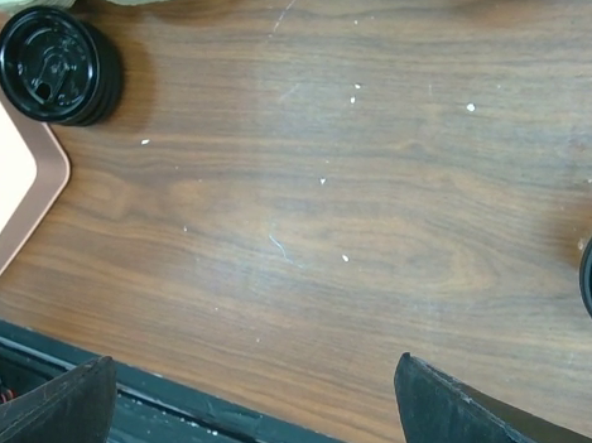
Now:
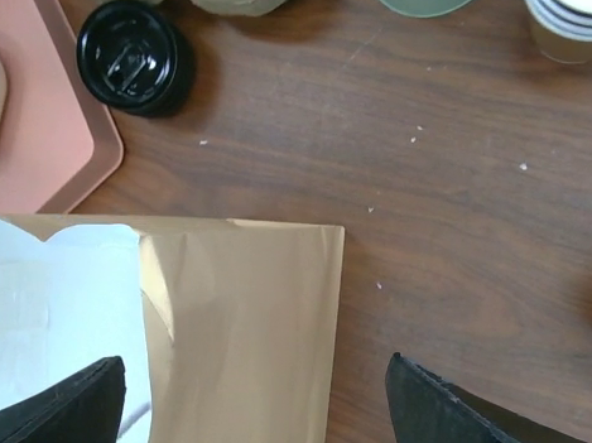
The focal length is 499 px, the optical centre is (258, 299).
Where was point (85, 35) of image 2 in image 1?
[1, 53]
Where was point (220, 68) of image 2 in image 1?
[147, 62]
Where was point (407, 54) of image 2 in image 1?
[331, 11]
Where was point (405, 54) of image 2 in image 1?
[329, 12]
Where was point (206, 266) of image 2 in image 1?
moved
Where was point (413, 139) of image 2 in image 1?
[353, 99]
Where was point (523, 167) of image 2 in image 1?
[470, 108]
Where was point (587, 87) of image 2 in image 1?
[522, 10]
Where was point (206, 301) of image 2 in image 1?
moved
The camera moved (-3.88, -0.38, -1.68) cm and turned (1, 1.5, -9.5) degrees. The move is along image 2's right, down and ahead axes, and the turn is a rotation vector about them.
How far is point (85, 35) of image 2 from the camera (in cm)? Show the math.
Match in image 1: (1, 53)
Lens distortion: small
Corrected for the turn = (1, 53) rotated by (-1, -1.5, 9.5) degrees = (31, 21)
Disparity in x = 31 - 85 = -54 px
Pixels from centre = 31 - 258 = -227 px
Depth = (focal length × move right - pixels from centre × move ahead) / disparity = (499 × (-3.88) - (-227) × (-1.68)) / (-54) = (-1936.12 - 381.36) / (-54) = -2317.48 / (-54) = 42.9 cm
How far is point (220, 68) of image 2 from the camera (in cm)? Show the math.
Match in image 1: (147, 62)
Lens distortion: small
Corrected for the turn = (147, 62) rotated by (-1, -1.5, 9.5) degrees = (174, 55)
Disparity in x = 174 - 220 = -46 px
Pixels from centre = 174 - 258 = -84 px
Depth = (focal length × move right - pixels from centre × move ahead) / disparity = (499 × (-3.88) - (-84) × (-1.68)) / (-46) = (-1936.12 - 141.12) / (-46) = -2077.24 / (-46) = 45.2 cm
